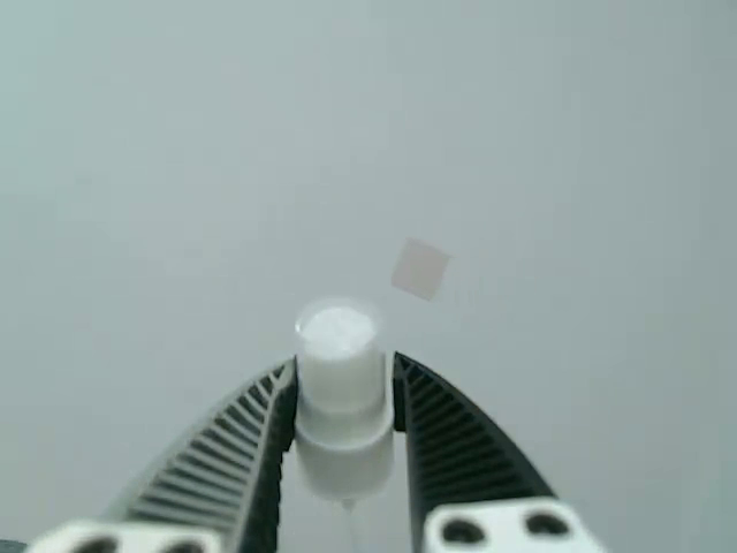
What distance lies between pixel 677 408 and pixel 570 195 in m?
0.279

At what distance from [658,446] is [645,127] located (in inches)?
13.88

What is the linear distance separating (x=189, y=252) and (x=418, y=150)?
241 millimetres

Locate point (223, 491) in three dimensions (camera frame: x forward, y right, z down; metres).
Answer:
(0.082, -0.023, 0.033)

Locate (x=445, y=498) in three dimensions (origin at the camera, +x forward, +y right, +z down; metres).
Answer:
(0.081, 0.012, 0.034)

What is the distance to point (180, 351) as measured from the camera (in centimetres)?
50.6

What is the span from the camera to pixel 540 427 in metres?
0.570

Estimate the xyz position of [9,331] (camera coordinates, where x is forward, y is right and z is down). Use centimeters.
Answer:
(48.7, -33.6, 4.6)

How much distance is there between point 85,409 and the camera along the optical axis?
0.507m

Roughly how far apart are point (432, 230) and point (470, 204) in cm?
4.6

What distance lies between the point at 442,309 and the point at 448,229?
0.267 ft

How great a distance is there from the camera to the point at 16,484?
50.4 cm

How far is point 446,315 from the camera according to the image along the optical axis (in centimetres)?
53.2

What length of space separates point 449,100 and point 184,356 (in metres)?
0.355

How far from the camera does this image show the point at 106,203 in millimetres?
480

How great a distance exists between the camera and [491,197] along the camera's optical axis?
51.7cm

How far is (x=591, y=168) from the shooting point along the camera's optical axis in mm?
522

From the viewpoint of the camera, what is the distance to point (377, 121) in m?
0.494
